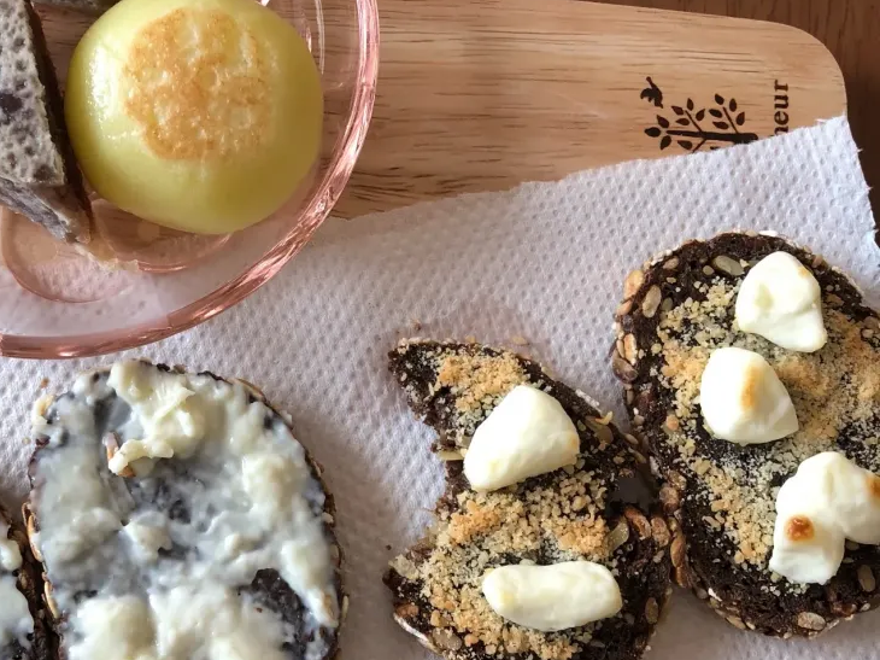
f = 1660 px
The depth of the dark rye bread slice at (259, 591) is 0.333 m.
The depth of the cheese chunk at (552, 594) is 0.332 m.
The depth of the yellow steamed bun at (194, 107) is 0.302 m.
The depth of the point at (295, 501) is 0.336 m.
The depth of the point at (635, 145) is 0.363 m.
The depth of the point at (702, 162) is 0.362 m.
